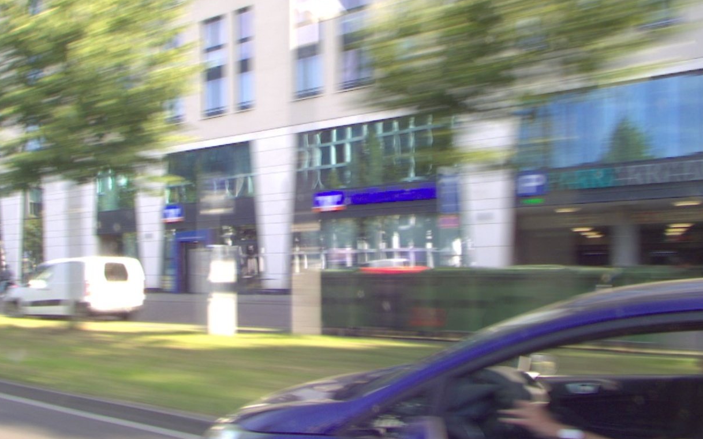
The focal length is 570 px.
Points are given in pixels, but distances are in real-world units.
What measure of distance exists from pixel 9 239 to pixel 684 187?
35.9 metres

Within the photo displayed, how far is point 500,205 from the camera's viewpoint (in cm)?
2111

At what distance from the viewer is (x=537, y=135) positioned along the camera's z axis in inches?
314

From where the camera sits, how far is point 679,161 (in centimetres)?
1893

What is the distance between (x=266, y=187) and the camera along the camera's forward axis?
2573cm

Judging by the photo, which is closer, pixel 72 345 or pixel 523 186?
pixel 72 345

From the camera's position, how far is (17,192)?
34.2ft

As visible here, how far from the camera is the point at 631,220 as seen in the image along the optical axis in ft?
68.5

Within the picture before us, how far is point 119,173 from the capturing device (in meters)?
10.9

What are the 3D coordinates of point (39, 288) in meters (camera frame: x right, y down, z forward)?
(-8.79, 1.85, 15.18)

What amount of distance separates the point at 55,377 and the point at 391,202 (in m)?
17.3

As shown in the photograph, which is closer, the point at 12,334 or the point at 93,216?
the point at 12,334

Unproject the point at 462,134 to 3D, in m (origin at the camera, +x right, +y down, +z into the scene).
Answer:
(1.47, -1.08, 7.88)

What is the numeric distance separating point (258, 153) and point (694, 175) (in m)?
16.6

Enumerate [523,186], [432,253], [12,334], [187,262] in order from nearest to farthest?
[12,334], [523,186], [432,253], [187,262]

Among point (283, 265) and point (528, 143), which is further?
point (283, 265)

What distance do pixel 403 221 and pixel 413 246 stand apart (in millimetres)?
1106

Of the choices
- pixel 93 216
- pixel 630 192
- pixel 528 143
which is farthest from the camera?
pixel 93 216

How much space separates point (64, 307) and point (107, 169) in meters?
5.76

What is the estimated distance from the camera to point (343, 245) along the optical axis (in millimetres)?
24333

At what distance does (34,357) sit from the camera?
341 inches

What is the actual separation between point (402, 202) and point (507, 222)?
4.05 m

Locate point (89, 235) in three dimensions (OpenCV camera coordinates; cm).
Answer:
(-1489, 87, 3105)
